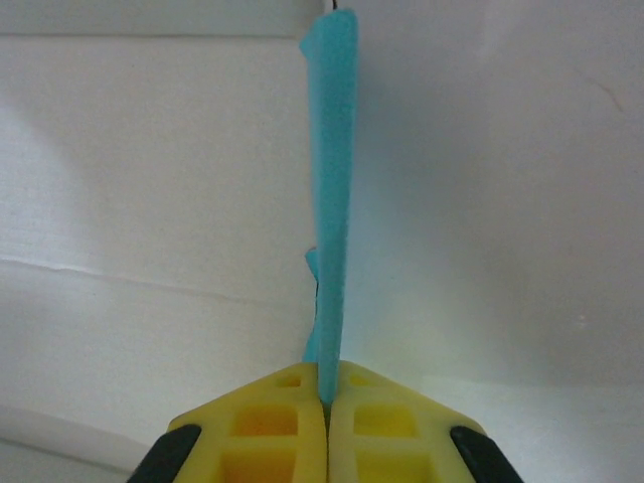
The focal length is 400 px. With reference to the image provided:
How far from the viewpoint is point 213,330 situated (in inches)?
4.27

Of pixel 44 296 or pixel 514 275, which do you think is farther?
pixel 44 296

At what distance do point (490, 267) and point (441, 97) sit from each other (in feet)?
0.126

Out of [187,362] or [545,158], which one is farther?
[187,362]

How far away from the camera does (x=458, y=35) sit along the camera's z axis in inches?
3.08

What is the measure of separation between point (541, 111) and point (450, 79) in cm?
1.9

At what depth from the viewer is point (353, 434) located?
62 millimetres

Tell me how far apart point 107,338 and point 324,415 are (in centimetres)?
8.1

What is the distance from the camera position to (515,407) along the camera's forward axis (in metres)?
0.095

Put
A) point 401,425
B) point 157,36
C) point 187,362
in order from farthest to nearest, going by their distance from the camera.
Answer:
1. point 187,362
2. point 157,36
3. point 401,425

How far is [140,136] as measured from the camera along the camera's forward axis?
0.099 metres

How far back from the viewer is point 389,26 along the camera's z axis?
81mm

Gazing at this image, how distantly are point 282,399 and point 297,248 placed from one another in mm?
37

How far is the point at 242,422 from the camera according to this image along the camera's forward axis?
0.228 ft

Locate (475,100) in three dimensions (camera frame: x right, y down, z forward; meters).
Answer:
(0.032, -0.029, 0.081)

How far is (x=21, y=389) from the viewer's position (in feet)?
0.431

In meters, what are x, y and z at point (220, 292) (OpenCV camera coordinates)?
(-0.026, 0.013, 0.105)

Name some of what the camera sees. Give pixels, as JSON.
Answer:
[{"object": "paper box", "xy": [334, 192]}]
